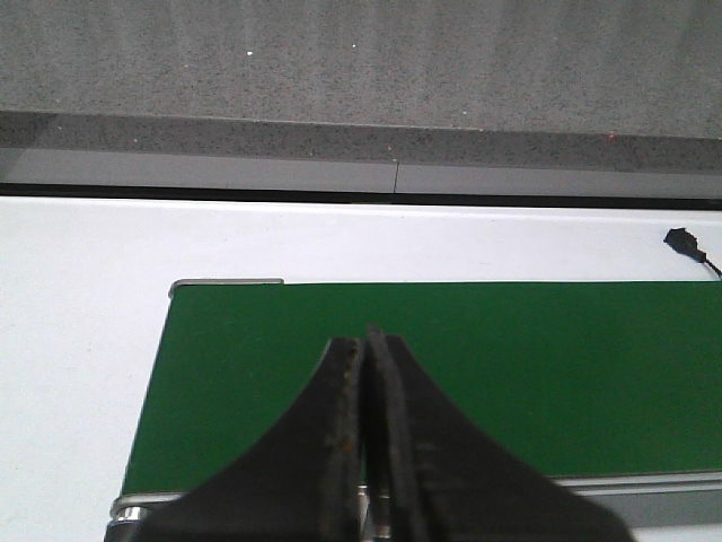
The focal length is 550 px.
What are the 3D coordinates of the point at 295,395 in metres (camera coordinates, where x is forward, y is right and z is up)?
(0.337, -0.041, -0.091)

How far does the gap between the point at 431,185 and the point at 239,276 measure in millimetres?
226

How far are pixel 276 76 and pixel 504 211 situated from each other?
28.5 cm

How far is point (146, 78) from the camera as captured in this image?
57.0 cm

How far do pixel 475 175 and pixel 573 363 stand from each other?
0.882 ft

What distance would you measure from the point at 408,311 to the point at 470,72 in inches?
13.85

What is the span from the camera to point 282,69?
60.8 cm

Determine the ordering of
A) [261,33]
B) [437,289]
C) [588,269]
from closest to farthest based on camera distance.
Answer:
[437,289]
[588,269]
[261,33]

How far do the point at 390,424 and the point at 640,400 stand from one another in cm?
31.5

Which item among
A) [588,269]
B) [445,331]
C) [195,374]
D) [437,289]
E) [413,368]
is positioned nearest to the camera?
[413,368]

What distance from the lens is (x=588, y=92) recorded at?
60.9 cm

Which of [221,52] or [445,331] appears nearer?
[445,331]

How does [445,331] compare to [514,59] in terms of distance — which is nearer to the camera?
[445,331]

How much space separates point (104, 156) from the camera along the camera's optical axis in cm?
54.9

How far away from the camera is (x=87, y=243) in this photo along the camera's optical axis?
523mm

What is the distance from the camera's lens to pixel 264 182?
22.85 inches

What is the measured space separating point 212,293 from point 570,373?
247 millimetres

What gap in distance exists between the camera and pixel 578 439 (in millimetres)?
323

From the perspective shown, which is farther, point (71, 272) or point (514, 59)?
point (514, 59)

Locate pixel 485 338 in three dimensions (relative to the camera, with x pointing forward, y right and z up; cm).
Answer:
(37.7, 8.4, -6.3)

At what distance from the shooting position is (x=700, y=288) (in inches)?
16.67

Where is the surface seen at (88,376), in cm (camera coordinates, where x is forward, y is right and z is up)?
(41.4, -20.3, -9.7)

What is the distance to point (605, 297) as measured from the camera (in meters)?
0.411
